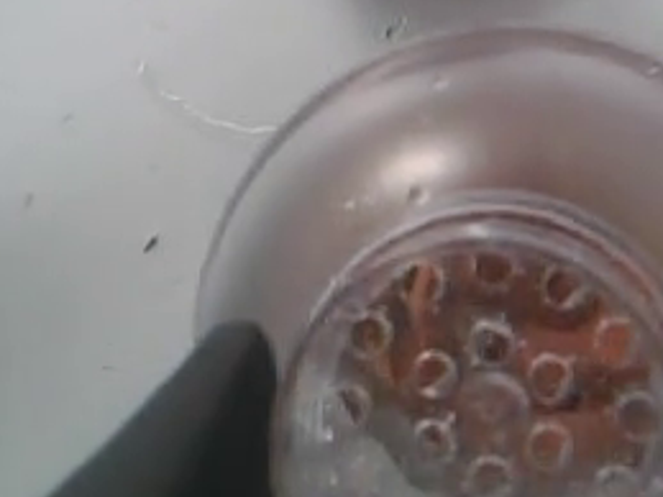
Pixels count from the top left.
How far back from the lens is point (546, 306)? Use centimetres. Close to 11.2 cm.
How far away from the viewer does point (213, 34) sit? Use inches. It's roughly 13.0 in from the lens.
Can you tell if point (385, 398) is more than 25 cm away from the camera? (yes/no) no
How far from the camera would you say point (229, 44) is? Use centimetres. It's 32.9 cm away.
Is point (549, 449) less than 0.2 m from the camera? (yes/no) yes
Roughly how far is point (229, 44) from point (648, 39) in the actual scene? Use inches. They're about 4.3 in apart.
